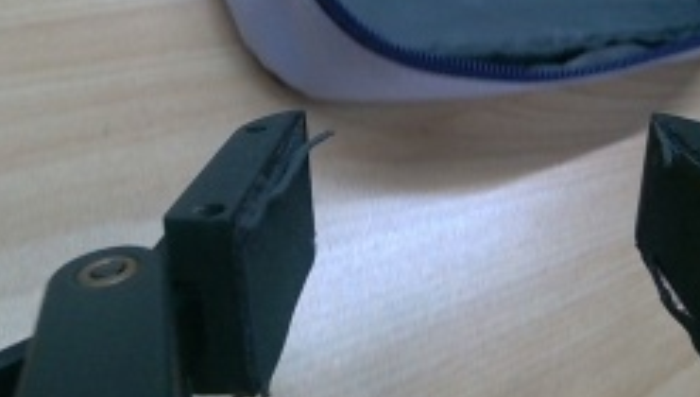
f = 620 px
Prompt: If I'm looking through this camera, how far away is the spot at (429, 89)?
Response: Approximately 17.3cm

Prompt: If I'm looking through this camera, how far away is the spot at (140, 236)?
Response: Approximately 16.5cm

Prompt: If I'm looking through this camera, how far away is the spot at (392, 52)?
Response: Approximately 15.8cm

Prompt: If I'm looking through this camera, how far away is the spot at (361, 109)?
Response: Approximately 19.8cm

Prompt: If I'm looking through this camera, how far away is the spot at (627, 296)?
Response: Approximately 18.9cm

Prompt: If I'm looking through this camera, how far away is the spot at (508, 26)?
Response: Approximately 21.7cm

